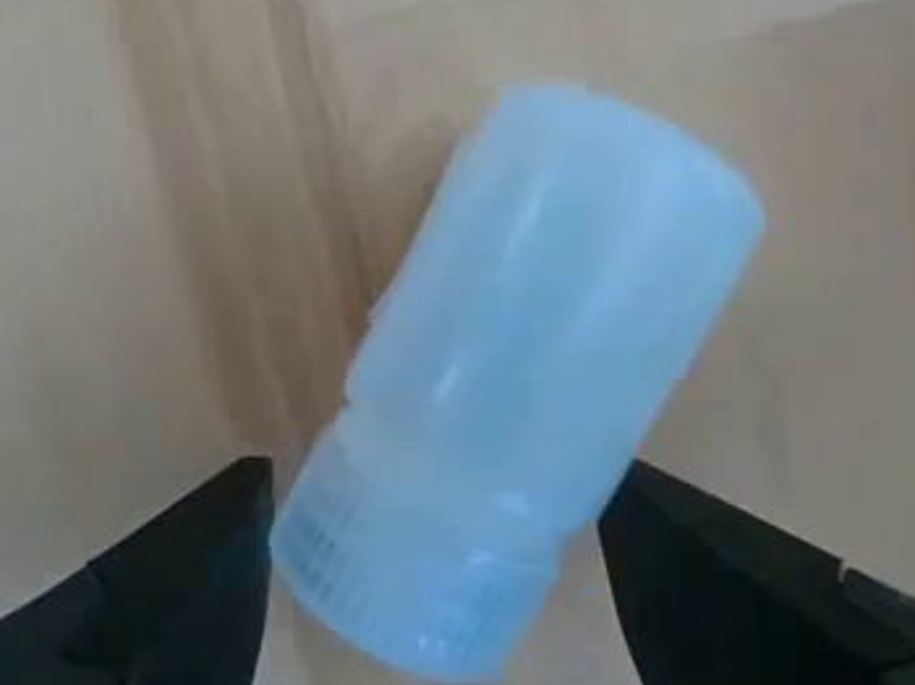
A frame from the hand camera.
Need to align with the translucent whitish medicine bottle seen at (521, 362): what's my horizontal and vertical correction? No need to be exact. Spell it out.
Right: one centimetre / up: two centimetres
